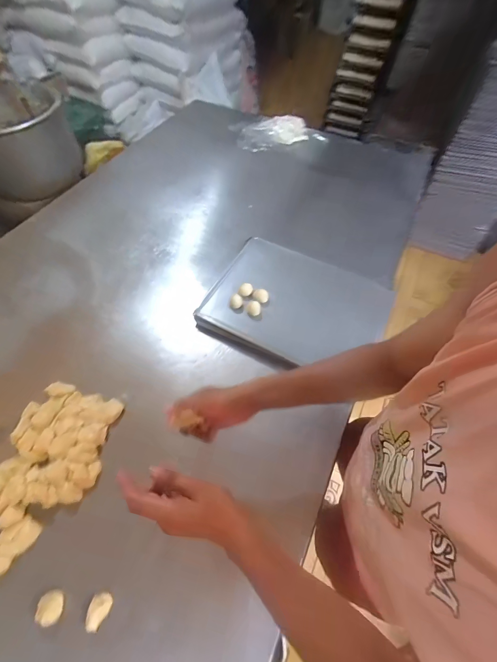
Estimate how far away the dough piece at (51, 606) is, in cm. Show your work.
Opposite edges: (56, 589), (43, 627)
Actual size ≈ 6.6 cm
Size in the image = √((56 - 43)² + (627 - 589)²) = 40 px
Focal length ≈ 270 px
Depth = focal length · actual size / size in the image = 270 · 6.6 / 40 = 44.5 cm
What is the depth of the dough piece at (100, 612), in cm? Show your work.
Opposite edges: (106, 592), (88, 633)
Actual size ≈ 7.3 cm
Size in the image = √((106 - 88)² + (633 - 592)²) = 45 px
Depth = focal length · actual size / size in the image = 270 · 7.3 / 45 = 43.8 cm
